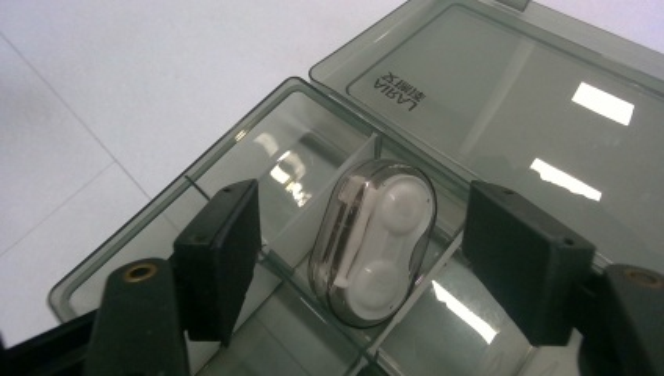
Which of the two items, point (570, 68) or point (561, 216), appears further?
point (570, 68)

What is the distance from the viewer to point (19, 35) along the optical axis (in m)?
0.246

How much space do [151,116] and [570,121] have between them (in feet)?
0.773

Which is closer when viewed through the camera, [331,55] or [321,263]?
[321,263]

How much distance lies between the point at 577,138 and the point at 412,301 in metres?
0.121

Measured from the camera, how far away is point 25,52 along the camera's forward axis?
0.238 m

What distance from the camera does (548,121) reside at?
17.8cm

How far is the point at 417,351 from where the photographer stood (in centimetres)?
13.7

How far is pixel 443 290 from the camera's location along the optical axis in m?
0.145

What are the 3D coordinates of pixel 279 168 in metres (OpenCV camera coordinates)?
(-0.027, -0.010, 0.180)

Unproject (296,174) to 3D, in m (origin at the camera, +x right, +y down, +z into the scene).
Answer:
(-0.018, -0.007, 0.177)

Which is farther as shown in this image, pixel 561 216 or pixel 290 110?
pixel 290 110

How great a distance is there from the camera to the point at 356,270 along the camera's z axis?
12.2cm

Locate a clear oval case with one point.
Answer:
(375,238)

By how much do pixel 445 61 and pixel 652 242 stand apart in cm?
13.3

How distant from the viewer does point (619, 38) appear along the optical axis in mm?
195

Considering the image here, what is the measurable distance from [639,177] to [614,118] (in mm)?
34

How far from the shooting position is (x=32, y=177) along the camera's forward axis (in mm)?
195
